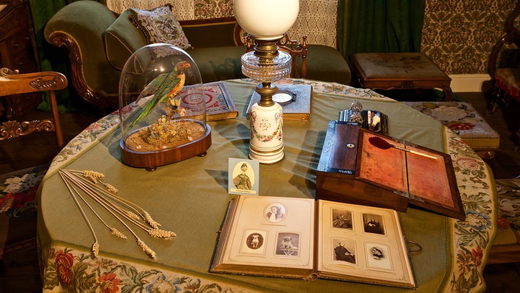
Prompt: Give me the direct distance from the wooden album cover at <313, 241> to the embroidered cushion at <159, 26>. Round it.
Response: about 2.2 m

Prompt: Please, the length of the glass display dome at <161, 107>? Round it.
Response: about 0.3 m

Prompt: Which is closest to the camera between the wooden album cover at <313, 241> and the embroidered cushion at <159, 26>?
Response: the wooden album cover

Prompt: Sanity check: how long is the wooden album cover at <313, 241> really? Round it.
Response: about 0.4 m

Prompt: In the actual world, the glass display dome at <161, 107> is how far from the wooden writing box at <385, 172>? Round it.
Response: about 0.7 m

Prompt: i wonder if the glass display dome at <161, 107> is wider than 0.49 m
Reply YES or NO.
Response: NO

